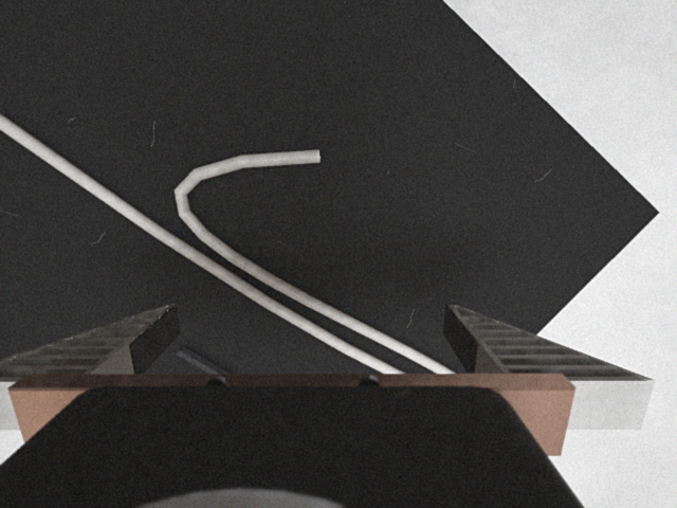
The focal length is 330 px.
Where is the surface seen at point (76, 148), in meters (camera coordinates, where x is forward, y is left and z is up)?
(0.155, 0.122, 0.049)

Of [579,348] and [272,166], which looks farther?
[579,348]

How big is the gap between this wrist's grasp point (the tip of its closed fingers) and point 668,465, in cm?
27.7

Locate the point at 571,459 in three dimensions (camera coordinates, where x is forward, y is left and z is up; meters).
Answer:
(0.220, -0.154, -0.136)

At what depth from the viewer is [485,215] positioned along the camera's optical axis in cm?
17.0

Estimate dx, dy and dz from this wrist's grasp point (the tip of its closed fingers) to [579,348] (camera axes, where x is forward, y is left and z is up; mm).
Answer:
(69, -153, -31)

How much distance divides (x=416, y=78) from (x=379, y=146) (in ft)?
0.110

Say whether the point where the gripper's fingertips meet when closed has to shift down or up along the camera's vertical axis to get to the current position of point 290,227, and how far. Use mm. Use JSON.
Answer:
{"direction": "up", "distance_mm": 39}

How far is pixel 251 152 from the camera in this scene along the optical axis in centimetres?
15.8

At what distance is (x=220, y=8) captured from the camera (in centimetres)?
14.2

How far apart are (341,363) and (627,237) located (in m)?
0.168

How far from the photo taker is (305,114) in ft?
0.506

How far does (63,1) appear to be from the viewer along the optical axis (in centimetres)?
13.9

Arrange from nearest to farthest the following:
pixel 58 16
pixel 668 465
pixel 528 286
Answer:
pixel 58 16 < pixel 528 286 < pixel 668 465

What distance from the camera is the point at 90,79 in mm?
148

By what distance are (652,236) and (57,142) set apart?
0.303 metres

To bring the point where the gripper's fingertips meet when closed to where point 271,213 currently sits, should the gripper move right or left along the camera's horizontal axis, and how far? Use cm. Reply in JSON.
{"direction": "left", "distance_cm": 2.3}

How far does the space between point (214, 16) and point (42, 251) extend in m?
0.142

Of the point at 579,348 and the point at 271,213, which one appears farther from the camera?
the point at 579,348

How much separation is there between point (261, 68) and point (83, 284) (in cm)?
14.2

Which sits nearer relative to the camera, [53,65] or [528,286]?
[53,65]

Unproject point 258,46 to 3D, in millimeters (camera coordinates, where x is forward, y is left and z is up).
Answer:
(146, 35, 91)

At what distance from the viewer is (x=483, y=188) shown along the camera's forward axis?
0.166 meters

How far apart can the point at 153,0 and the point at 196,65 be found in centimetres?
2.8

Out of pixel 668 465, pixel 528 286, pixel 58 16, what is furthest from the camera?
pixel 668 465

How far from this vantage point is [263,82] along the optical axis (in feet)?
0.492

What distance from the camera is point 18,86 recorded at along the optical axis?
14.8cm
